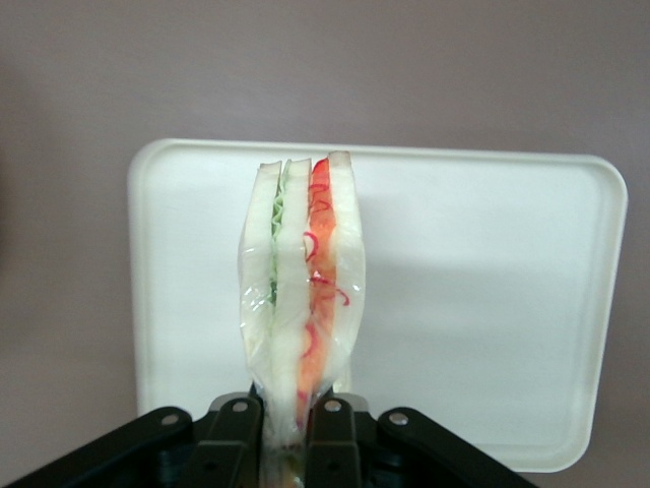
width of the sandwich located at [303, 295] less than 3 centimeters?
No.
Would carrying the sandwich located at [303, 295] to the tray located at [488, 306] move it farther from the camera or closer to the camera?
Farther.
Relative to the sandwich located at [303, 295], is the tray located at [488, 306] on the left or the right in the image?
Right.
